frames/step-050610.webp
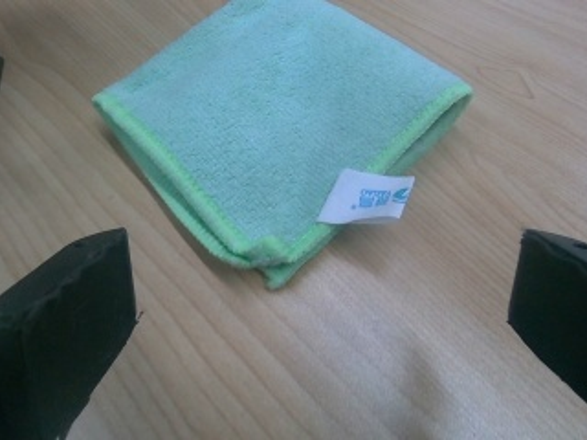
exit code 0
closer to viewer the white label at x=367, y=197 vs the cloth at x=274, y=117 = The white label.
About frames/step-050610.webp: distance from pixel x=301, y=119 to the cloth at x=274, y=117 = 11 millimetres.
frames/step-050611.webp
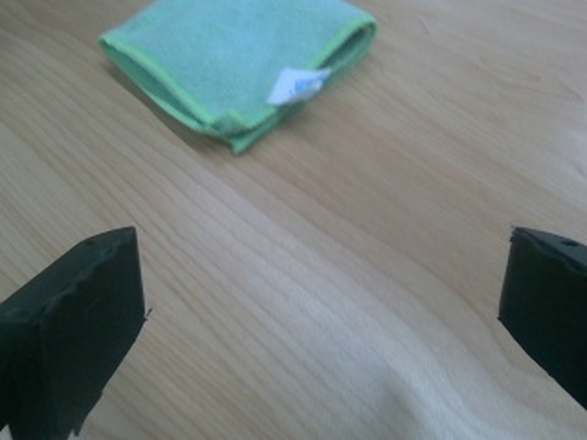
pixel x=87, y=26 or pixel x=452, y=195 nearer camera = Pixel x=452, y=195.
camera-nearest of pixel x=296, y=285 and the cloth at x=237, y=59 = Pixel x=296, y=285.
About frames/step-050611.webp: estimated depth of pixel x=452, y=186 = 197 millimetres.
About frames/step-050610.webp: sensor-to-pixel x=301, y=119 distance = 165 millimetres.
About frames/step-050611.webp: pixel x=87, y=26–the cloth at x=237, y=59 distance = 138 millimetres.
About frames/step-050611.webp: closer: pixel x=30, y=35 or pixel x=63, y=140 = Pixel x=63, y=140.
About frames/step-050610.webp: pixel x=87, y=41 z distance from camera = 231 millimetres.
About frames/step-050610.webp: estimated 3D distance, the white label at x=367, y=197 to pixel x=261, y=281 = 51 millimetres.
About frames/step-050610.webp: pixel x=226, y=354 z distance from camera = 140 millimetres.
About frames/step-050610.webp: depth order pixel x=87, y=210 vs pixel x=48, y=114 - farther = Pixel x=48, y=114.
